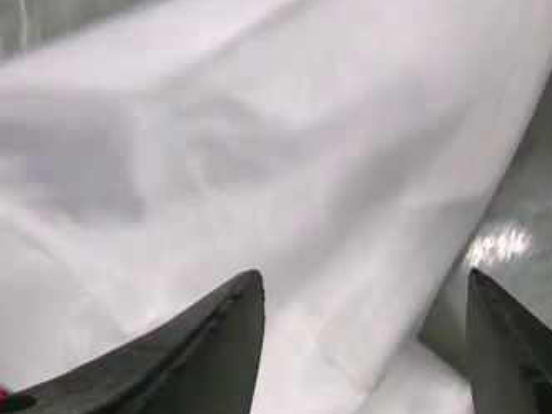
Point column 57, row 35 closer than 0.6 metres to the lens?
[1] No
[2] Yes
2
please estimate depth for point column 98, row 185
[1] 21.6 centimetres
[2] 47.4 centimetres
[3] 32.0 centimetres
1
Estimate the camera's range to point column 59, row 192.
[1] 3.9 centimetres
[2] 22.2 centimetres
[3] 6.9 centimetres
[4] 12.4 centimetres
2
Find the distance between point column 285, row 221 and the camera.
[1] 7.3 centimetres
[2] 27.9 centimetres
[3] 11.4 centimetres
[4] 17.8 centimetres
4
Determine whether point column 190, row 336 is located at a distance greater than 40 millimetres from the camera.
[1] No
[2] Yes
2
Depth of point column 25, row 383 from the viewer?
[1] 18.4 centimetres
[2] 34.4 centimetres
2
